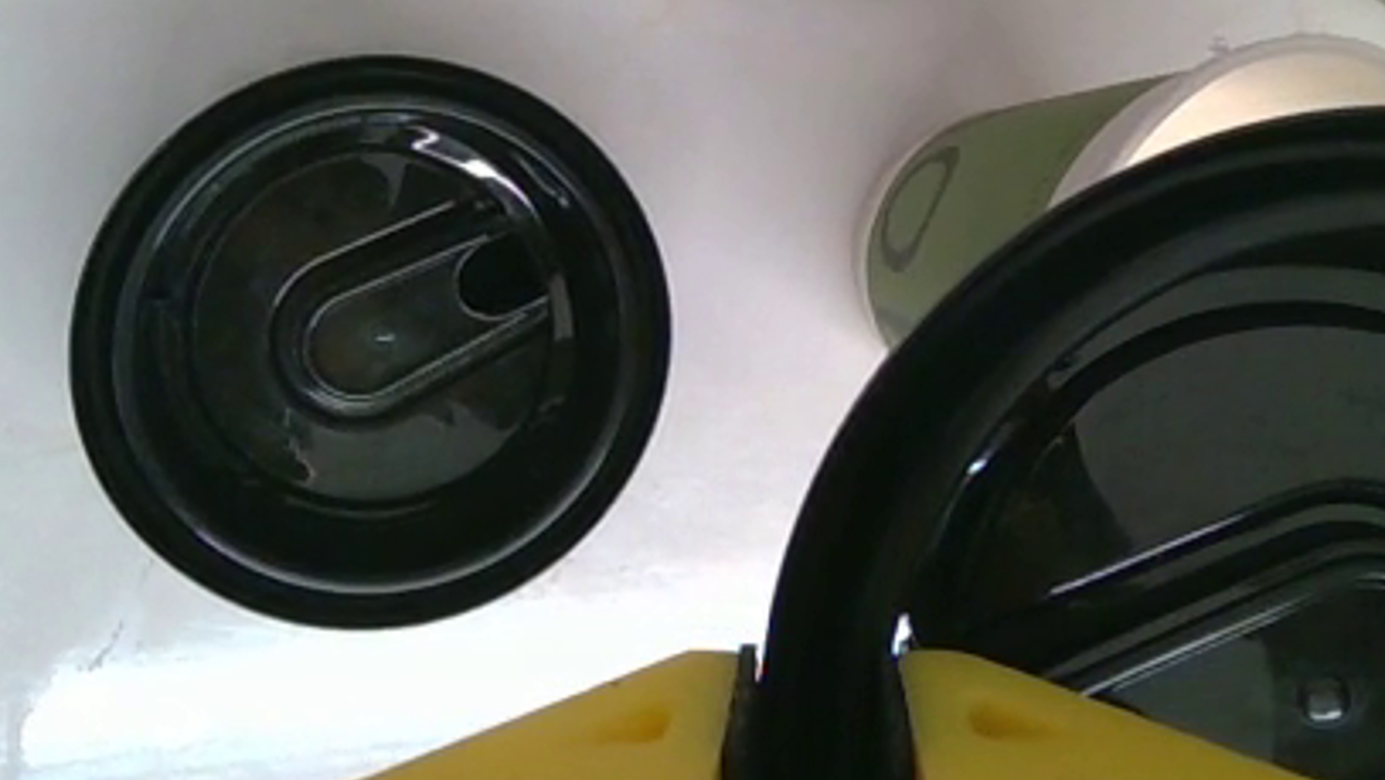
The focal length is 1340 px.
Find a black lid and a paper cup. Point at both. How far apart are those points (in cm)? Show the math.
Black lid: pixel (369, 328), depth ≈ 22.1 cm
Paper cup: pixel (1012, 165), depth ≈ 22.4 cm
Gap in the image plane ≈ 11.0 cm
Depth gap = 22.4 - 22.1 = 0.3 cm
Distance = √(gap in the image plane² + depth gap²) = √(11.0² + 0.3²) = 11.0 cm
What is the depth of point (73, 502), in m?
0.246
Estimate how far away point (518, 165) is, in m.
0.219
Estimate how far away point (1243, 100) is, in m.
0.195
